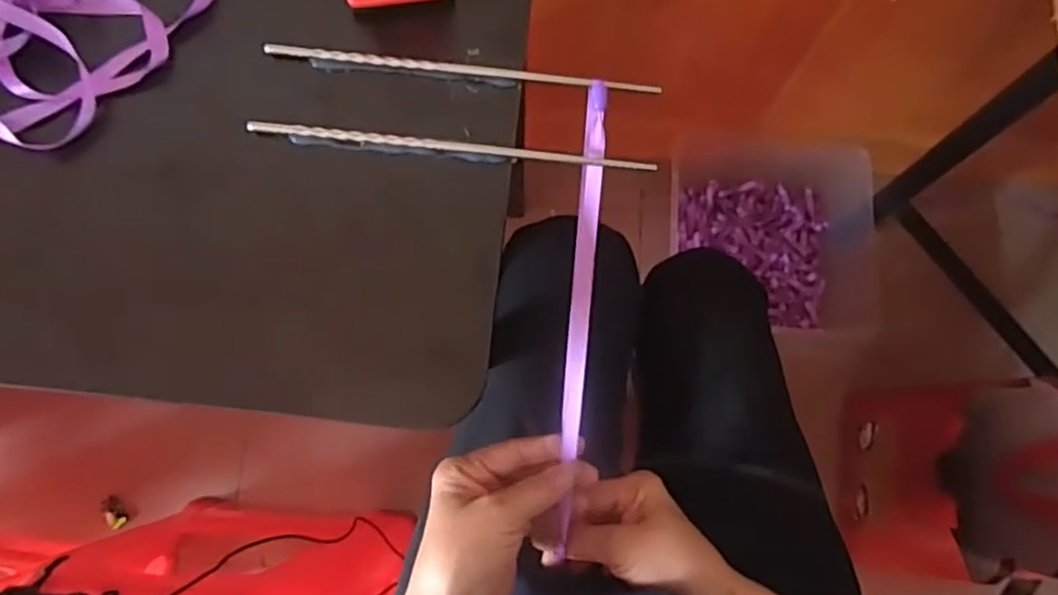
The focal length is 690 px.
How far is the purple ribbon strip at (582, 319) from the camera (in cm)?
41.3
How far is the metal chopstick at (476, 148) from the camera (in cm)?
38.0
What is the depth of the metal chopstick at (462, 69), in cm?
38.9
